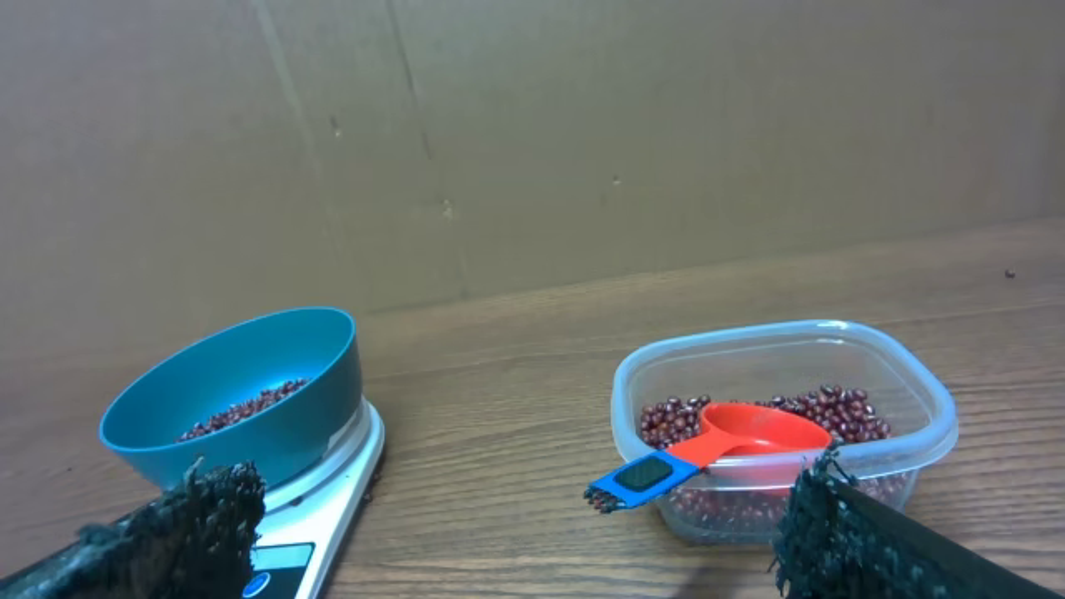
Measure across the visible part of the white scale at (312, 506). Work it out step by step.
Actual span ≈ 5.1 cm
Edge pixels: (279, 486), (350, 519)
Span in pixels = √((350 - 279)² + (519 - 486)²) = 78 px
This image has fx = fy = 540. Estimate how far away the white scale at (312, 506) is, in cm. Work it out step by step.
Depth = focal length · actual span / span in pixels = 540 · 5.1 / 78 = 35.3 cm
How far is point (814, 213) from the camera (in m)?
0.570
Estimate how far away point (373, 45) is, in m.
0.551
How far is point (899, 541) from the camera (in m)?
0.068
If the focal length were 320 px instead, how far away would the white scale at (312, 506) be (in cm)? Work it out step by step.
Depth = focal length · actual span / span in pixels = 320 · 5.1 / 78 = 20.9 cm
